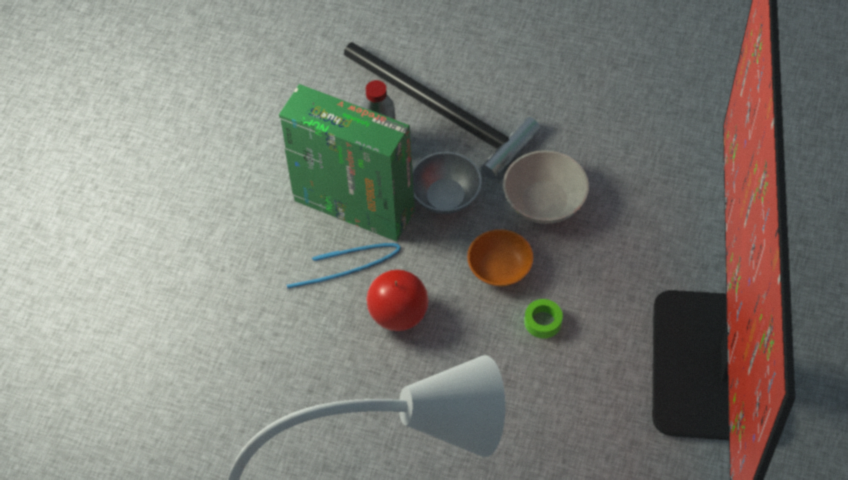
What's the depth to the monitor at [751, 284] (m)? Roughly is fine.

1.7

Guess how far the point at [355, 125] is from the lens. I need it in m. Roughly is fine.

2.0

Does the point at [745, 207] appear deeper in the image than the point at [275, 318]? Answer yes or no.

no

Of the bowl at [545, 186] and the point at [387, 406], which is a longer way from the camera?

bowl at [545, 186]

From this vantage point, how far off is the point at [529, 125] (m)? Roughly is fine.

2.2

Find the depth of the point at [415, 30]. I need it in m. Roughly is fine.

2.4

In this picture, how far from the camera is the point at [479, 175] (m)? Roughly is fine.

2.2

